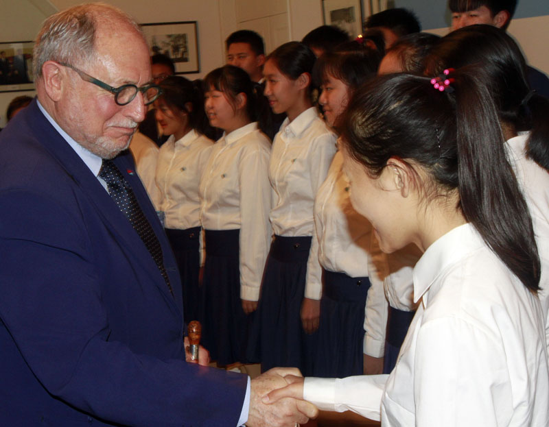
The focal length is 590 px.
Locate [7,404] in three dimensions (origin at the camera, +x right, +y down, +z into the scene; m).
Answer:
(-0.61, 0.44, 1.36)

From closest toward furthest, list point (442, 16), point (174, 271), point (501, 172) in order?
point (501, 172), point (174, 271), point (442, 16)

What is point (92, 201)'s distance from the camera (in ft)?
4.83

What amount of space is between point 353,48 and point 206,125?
166 cm

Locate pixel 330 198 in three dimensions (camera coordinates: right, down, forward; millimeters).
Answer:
(245, -66, 2605)

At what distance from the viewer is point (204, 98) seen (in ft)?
13.7

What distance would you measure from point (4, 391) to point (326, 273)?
1580 mm

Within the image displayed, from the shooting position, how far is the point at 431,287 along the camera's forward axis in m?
1.22

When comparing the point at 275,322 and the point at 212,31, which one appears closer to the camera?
the point at 275,322

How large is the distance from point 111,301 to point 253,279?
1924 millimetres

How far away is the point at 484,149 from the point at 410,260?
98 cm

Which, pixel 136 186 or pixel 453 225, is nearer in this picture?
pixel 453 225

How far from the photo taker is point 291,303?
3102 mm

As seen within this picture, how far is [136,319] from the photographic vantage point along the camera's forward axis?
59.5 inches

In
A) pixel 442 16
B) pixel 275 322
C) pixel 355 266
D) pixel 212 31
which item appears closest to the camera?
pixel 355 266

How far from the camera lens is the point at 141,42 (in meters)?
1.64

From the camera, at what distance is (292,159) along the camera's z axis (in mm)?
3041

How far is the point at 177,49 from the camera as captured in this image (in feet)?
25.4

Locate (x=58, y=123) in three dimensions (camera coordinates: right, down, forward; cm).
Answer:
(-58, -24, 160)

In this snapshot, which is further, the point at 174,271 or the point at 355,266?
the point at 355,266

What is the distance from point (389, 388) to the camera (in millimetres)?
1228

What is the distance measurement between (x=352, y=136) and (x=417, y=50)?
43.7 inches

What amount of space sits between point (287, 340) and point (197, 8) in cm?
588
